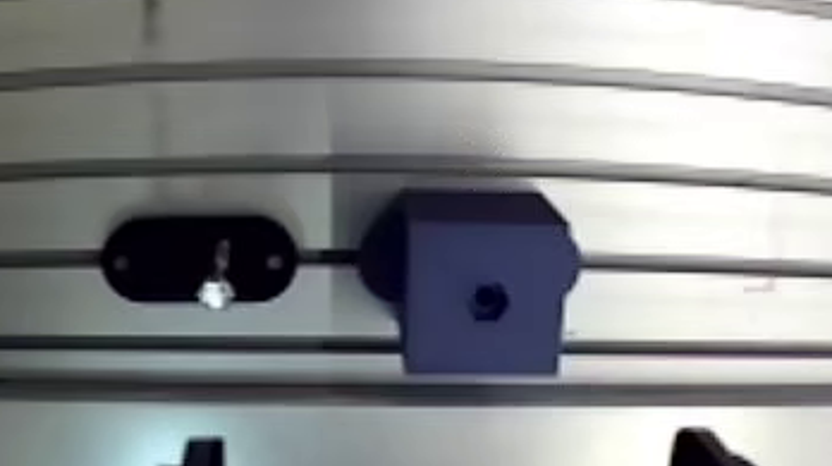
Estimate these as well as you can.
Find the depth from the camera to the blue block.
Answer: Approximately 16.1 inches
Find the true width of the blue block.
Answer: Approximately 3.1 inches
